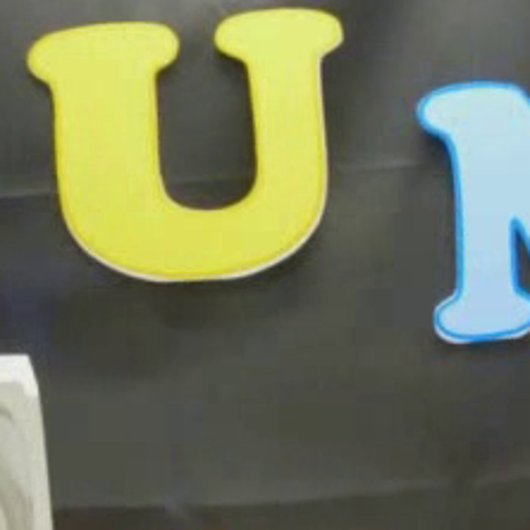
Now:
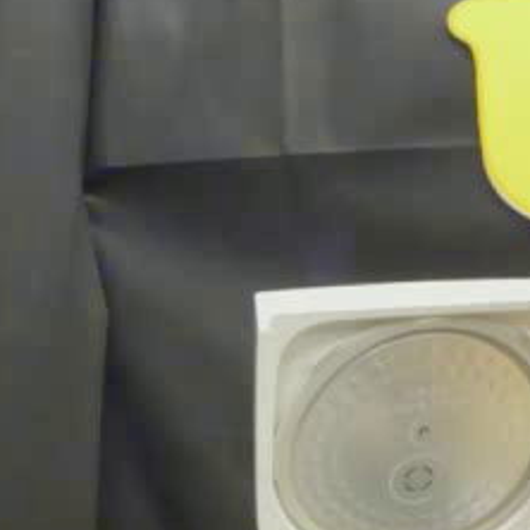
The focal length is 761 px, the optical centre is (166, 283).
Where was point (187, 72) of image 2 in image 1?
out of view
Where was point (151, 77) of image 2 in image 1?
out of view
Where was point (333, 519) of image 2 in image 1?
out of view
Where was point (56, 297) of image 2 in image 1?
out of view
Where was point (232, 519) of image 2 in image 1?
out of view
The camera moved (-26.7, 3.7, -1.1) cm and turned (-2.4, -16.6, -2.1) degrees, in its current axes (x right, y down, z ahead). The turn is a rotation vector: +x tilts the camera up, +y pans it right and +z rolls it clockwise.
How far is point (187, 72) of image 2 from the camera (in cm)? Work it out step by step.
In image 1: out of view, so can't triangulate
Depth by eye ≈ 108.5 cm
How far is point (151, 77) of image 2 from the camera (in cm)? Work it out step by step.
In image 1: out of view, so can't triangulate
Depth by eye ≈ 110.6 cm
